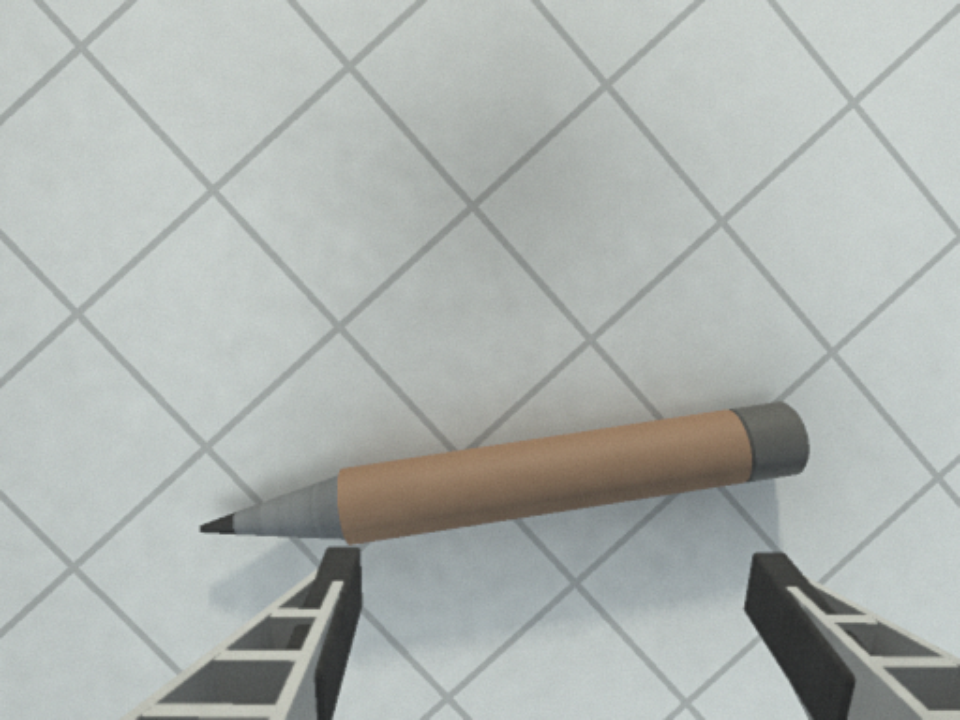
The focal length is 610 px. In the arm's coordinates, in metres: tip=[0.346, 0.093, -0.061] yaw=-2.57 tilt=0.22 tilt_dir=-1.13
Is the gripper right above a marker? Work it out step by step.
Marker: at (535, 477)
Where the gripper would land: (529, 514)
Gap right in the picture ~ 0.001 m
Gap up in the picture ~ 0.009 m
Picture right, in the arm's axes = (cos(yaw), sin(yaw)) = (cos(-2.57), sin(-2.57)) = (-0.841, -0.541)
Picture up, in the arm's axes = (-sin(yaw), cos(yaw)) = (0.541, -0.841)
Move = gap right * picture right + gap up * picture up = 0.001 * (-0.841, -0.541) + 0.009 * (0.541, -0.841) = (0.004, -0.008) m
New position = tip + move = (0.346, 0.093) + (0.004, -0.008) = (0.350, 0.085) m
Distance to move = sqrt(0.004**2 + (-0.008)**2) = 0.009 m
Lined up (within 0.02 m)? 0.009 < 0.02, so yes
